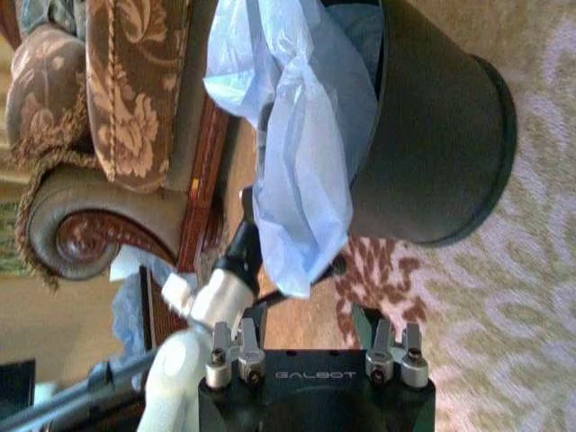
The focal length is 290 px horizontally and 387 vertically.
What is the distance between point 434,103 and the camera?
0.281 m

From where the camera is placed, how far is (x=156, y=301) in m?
1.523

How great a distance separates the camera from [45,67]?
83.7cm

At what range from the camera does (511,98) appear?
0.377 m

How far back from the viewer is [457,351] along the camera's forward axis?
42.2 cm

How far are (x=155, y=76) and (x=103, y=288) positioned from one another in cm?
226.6

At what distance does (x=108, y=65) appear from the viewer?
716 millimetres

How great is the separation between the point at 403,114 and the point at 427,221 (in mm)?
141

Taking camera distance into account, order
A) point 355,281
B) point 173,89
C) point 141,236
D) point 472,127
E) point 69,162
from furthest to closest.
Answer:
point 141,236, point 69,162, point 173,89, point 355,281, point 472,127

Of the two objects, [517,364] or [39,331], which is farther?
[39,331]

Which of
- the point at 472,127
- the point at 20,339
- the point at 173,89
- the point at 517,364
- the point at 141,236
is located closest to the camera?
the point at 472,127

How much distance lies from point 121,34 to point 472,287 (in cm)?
82.3

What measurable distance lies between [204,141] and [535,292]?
2.906 feet

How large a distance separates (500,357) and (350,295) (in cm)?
27.2

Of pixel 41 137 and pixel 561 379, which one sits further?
pixel 41 137

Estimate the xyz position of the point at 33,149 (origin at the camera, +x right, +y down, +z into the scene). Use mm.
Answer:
(-728, -152, 824)

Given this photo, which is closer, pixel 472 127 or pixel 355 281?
pixel 472 127

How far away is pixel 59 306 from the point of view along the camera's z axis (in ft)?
7.350

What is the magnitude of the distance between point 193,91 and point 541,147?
2.730ft

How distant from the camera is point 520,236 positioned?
1.194 ft

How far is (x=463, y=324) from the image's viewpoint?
41.6 cm

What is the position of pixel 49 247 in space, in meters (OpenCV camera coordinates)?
(-0.734, 0.058, 0.882)

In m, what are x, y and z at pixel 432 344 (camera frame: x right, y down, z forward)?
(0.220, 0.143, 0.453)
